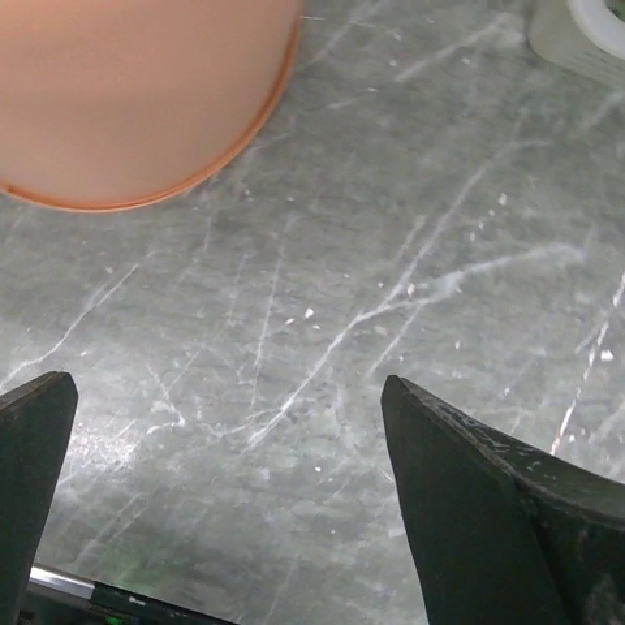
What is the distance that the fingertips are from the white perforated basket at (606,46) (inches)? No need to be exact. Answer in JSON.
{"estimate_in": 10}
